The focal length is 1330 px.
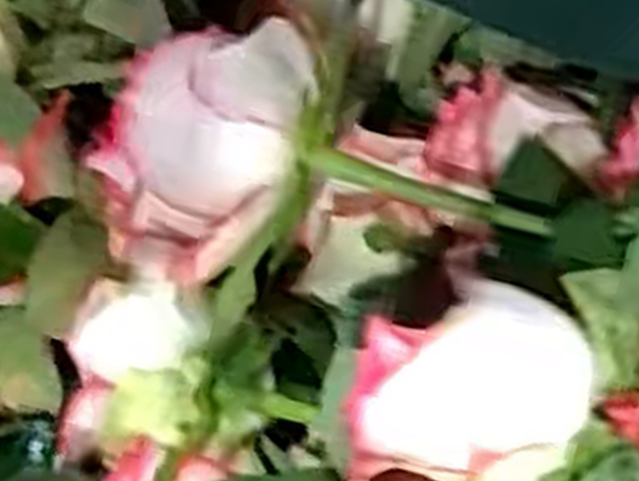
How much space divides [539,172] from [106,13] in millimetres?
134

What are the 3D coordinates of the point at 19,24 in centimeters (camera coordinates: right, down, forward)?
(-9.1, -6.5, 41.2)

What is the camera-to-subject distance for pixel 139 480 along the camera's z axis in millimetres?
335

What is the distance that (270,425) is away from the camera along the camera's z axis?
36.7cm

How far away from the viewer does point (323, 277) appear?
355 mm

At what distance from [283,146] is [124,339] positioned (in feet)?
0.231

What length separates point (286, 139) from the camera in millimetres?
310

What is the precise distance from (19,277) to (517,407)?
0.168 meters

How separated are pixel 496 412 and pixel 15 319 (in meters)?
0.175

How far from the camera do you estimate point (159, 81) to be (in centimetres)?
30.9

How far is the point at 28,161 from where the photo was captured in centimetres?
38.3

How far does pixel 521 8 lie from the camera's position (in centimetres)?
21.6

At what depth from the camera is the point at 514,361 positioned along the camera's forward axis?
0.912 feet

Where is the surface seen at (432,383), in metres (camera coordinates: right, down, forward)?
(0.024, 0.030, 0.280)

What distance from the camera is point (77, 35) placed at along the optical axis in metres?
0.406

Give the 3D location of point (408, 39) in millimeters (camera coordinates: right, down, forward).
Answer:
(26, -59, 393)
